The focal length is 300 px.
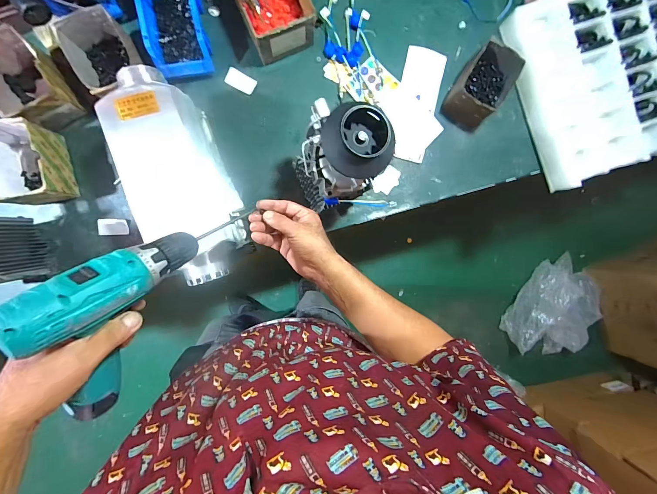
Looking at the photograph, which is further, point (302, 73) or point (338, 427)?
point (302, 73)

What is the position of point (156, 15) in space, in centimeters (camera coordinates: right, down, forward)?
(-37.0, -50.0, 69.0)

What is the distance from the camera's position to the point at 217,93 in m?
0.716

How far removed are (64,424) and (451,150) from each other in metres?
1.756

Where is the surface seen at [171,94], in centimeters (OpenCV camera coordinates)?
(-25.9, -25.1, 52.2)

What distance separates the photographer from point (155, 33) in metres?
0.669

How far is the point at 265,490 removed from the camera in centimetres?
18.6

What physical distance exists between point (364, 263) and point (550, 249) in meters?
0.937

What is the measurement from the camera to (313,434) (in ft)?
0.710

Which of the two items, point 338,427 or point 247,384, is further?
point 247,384

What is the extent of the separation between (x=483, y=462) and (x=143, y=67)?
725 millimetres

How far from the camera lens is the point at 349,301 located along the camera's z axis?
1.481 feet

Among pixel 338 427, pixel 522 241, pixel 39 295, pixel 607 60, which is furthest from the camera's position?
pixel 522 241

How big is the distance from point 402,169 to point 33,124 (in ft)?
2.533

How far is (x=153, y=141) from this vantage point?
52.4cm

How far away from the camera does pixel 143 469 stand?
238mm

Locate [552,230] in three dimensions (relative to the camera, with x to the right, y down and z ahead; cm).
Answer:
(111.8, -7.9, 147.6)

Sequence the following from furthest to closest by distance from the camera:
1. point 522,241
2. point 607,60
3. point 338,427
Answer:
1. point 522,241
2. point 607,60
3. point 338,427

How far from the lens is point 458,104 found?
2.276 feet

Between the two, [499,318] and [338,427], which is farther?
[499,318]

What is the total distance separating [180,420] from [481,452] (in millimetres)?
255

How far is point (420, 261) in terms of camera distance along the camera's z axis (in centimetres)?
144.4

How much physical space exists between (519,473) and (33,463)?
171.9 cm
